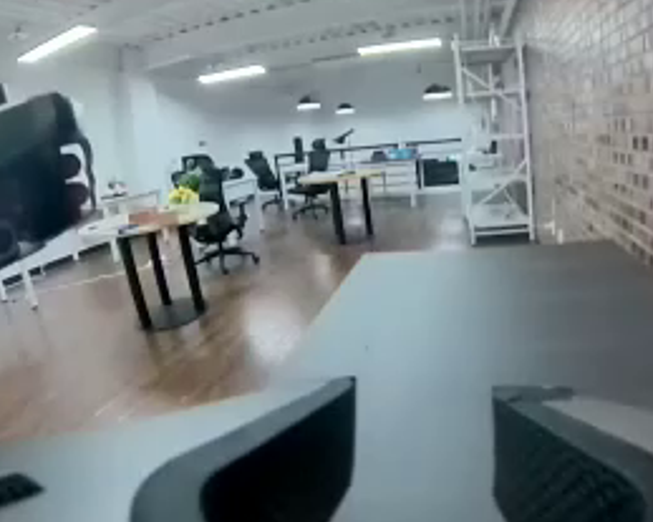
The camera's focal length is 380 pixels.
Which of point (271, 281) and point (412, 92) is at the greater distance from the camera?
It would be point (412, 92).

what is distance between point (376, 109) and point (268, 220)
No need to be exact.
roughly 2.3 m

Let me know the depth of point (94, 389). No need to be exact.
Roughly 2.1 m.

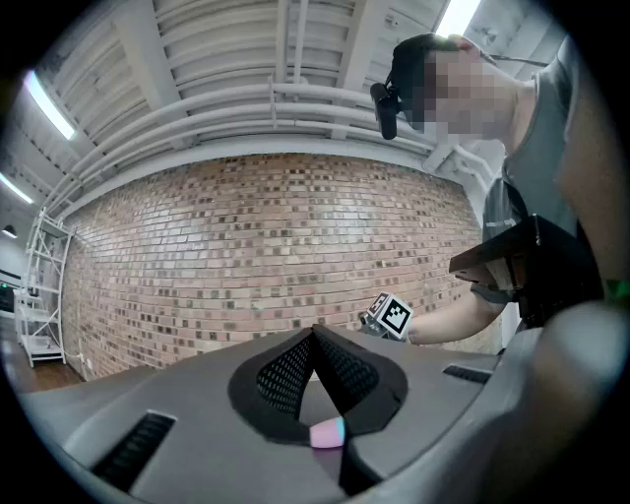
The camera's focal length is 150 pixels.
Which of point (365, 241) and point (362, 149) is at the greater distance from the camera?
It would be point (362, 149).

what is distance between point (242, 331) and point (429, 160)
No need to be exact.
roughly 2.4 m

Let me know the depth of point (242, 331). No need to be exact.
Roughly 0.7 m.

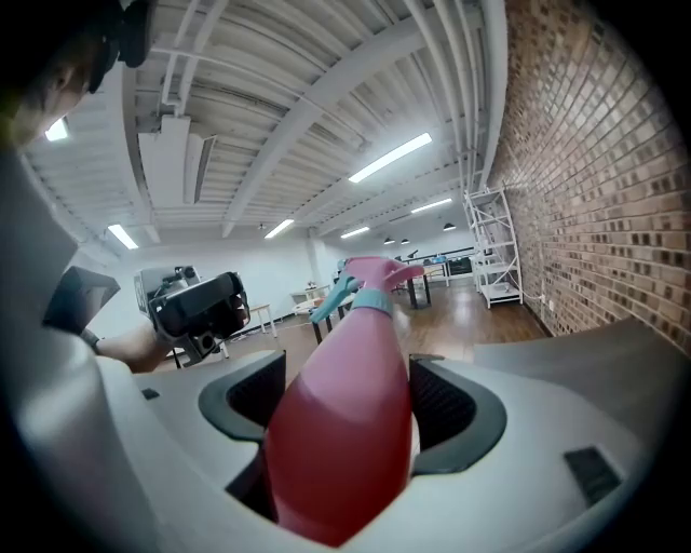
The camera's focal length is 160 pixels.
Which of point (419, 198) and point (319, 183) is at the greater distance from the camera?
It would be point (419, 198).

what is distance between point (338, 257) and point (452, 312)
No need to be exact.
roughly 3.9 m

Let me know the depth of point (338, 257). No need to be exact.
Roughly 5.6 m.

